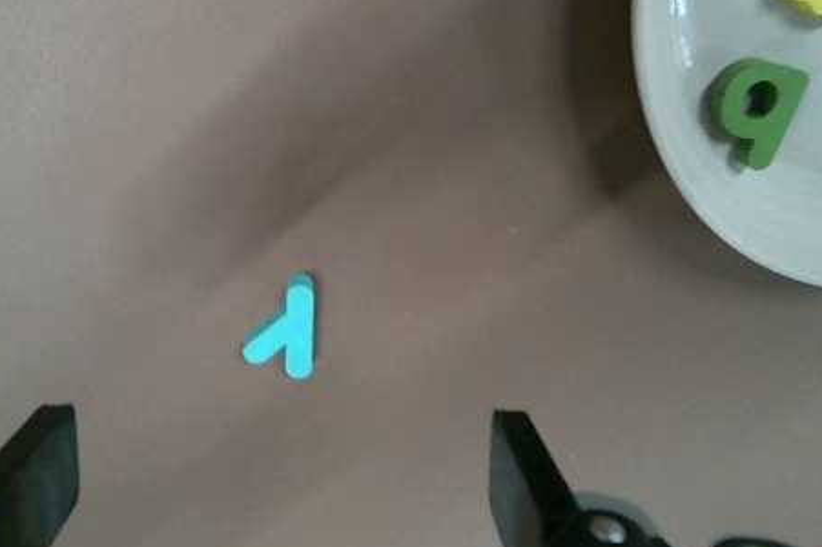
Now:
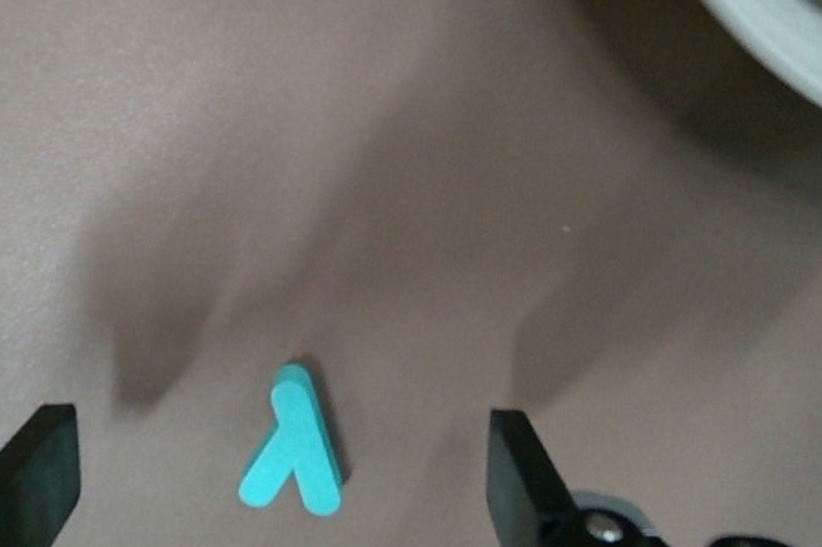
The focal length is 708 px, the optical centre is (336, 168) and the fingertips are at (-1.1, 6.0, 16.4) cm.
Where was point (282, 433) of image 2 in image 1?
[286, 320]
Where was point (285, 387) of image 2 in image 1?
[297, 289]
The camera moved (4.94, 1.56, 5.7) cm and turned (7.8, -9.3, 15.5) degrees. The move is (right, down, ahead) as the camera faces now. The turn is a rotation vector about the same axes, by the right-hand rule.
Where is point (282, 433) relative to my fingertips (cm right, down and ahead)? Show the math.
Same point in image 1: (286, 320)
Lens distortion: small
Corrected for the turn = (286, 320) rotated by (-7.8, 9.3, -15.5) degrees = (458, 417)
Parallax in x = 458 − 282 = 176 px
Pixels from centre = 458 − 336 = 122 px
Depth = (focal length × move right − pixels from centre × move ahead) / parallax = (708 × 4.94 − 122 × 5.7) / 176 = (3497.52 − 695.4) / 176 = 2802.12 / 176 = 15.9 cm
Right of the camera = (x − centre x) × depth / focal length = (282 − 336) × 15.9 / 708 = -1.2 cm
Down from the camera = (y − centre y) × depth / focal length = (433 − 168) × 15.9 / 708 = 6.0 cm
Offset = (right, down, depth) − fingertips = (-1.2, 6.0, 15.9) − (-1.1, 6.0, 16.4) = (-0.1, 0.0, -0.5) cm
Would closing now pinch that exact spot? yes
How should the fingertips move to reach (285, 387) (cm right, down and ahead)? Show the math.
Same point in image 1: (297, 289)
Lens distortion: small
Corrected for the turn = (297, 289) rotated by (-7.8, 9.3, -15.5) degrees = (460, 382)
Parallax in x = 460 − 285 = 175 px
Pixels from centre = 460 − 336 = 124 px
Depth = (focal length × move right − pixels from centre × move ahead) / parallax = (708 × 4.94 − 124 × 5.7) / 175 = (3497.52 − 706.8) / 175 = 2790.72 / 175 = 15.9 cm
Right of the camera = (x − centre x) × depth / focal length = (285 − 336) × 15.9 / 708 = -1.1 cm
Down from the camera = (y − centre y) × depth / focal length = (387 − 168) × 15.9 / 708 = 4.9 cm
Offset = (right, down, depth) − fingertips = (-1.1, 4.9, 15.9) − (-1.1, 6.0, 16.4) = (0.0, -1.1, -0.5) cm
Would closing now pinch that exact spot? maybe
